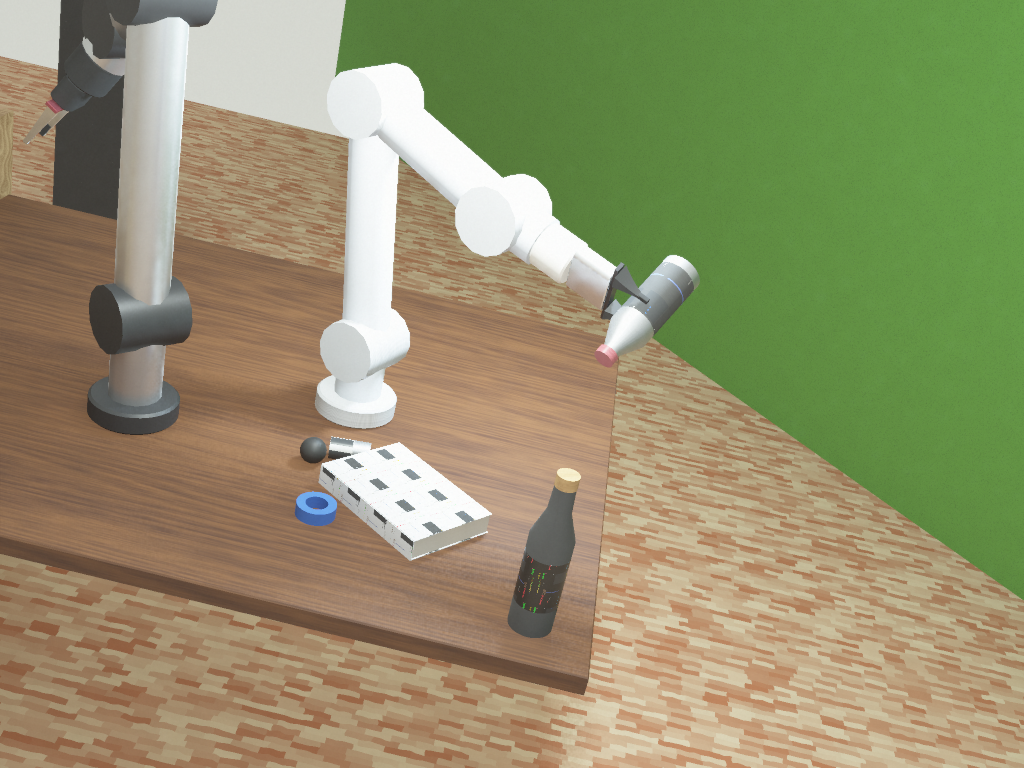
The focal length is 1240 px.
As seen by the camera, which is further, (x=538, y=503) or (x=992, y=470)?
(x=992, y=470)

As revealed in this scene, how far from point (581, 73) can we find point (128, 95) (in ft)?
11.327

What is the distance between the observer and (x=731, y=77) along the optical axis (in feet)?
13.989

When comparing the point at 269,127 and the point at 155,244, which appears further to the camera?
the point at 269,127

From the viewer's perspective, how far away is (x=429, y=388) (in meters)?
2.148

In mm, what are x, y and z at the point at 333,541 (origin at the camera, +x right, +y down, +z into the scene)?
(-244, 215, 1693)

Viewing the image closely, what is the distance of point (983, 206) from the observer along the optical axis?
354.7 cm

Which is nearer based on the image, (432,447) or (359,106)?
(359,106)

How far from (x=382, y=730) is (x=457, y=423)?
34.08 inches

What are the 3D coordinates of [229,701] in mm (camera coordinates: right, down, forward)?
(-586, 659, 2574)

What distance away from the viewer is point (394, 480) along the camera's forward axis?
1.801 meters

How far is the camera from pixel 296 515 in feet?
5.658

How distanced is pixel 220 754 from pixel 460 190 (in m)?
1.318

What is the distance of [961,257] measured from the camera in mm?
3622

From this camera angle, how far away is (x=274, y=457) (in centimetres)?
185.0

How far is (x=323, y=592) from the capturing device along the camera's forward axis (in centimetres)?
159.1

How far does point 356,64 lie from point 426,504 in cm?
491.0

